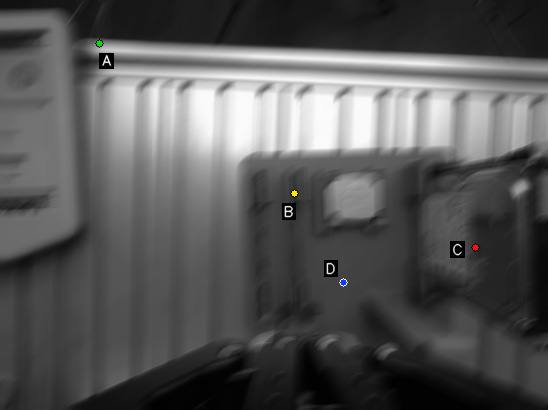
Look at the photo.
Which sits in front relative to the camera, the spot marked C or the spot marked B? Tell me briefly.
the spot marked C

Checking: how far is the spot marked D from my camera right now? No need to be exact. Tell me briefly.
That's 33 centimeters.

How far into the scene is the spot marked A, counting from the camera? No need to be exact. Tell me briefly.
Somewhere near 33 centimeters.

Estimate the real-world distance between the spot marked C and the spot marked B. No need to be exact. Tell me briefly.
Roughly 15 centimeters.

